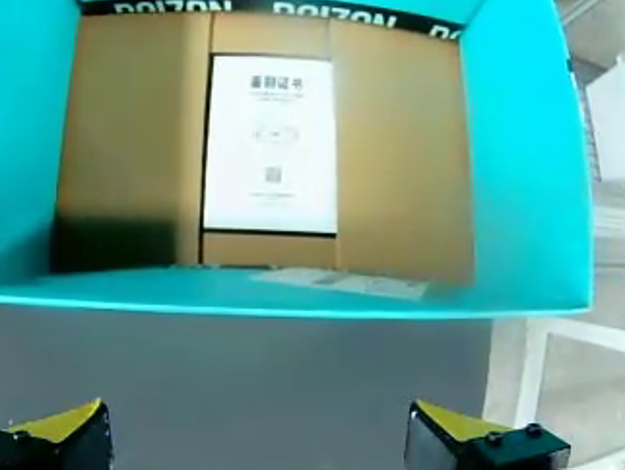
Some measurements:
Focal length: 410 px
Question: the surface at (327,218) further from lens than the teal box at (10,98)
A. No B. Yes
Answer: B

Question: the card at (270,146) further from lens than the surface at (400,311)
A. No B. Yes
Answer: B

Question: How much is the distance from the card at (270,146) to the teal box at (10,98)?
A. 117 mm B. 417 mm C. 220 mm
Answer: C

Question: Depth of the surface at (148,406) from the viewer?
A. 325 mm B. 229 mm
Answer: A

Question: I'd like to know the distance between the surface at (327,218) and the surface at (206,406).
A. 198 mm B. 935 mm C. 2032 mm D. 430 mm
Answer: A

Question: How far is the surface at (226,41) from me, looking through this camera?
A. 653 mm B. 350 mm
Answer: B

Question: how far away is the surface at (216,113) from the surface at (400,311)
A. 116 mm B. 243 mm
Answer: B

Question: I'd like to know the distance between the surface at (297,404) and the surface at (148,406).
A. 137 mm B. 192 mm
Answer: A

